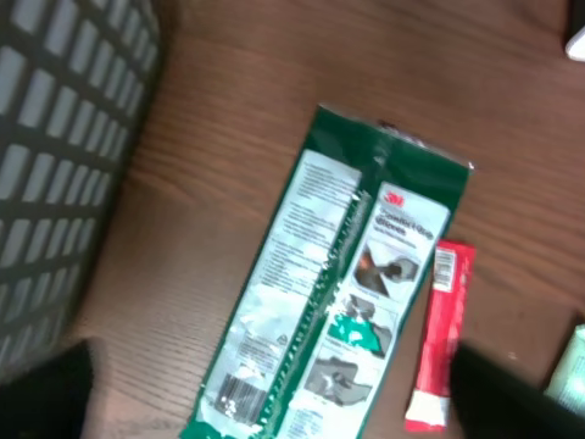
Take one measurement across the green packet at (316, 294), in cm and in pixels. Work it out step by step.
Physical size ≈ 13.0 cm
Endpoints: (253, 268), (400, 330)
Size in pixels = √((400 − 253)² + (330 − 268)²) = 160 px
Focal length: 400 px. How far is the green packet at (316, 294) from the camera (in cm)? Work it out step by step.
Depth = focal length × physical size ÷ size in pixels = 400 × 13.0 ÷ 160 = 32.5 cm
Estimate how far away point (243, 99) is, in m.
0.346
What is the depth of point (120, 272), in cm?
34.7
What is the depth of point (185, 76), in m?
0.349
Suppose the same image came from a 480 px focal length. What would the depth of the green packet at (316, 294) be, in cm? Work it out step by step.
Depth = focal length × physical size ÷ size in pixels = 480 × 13.0 ÷ 160 = 39.0 cm
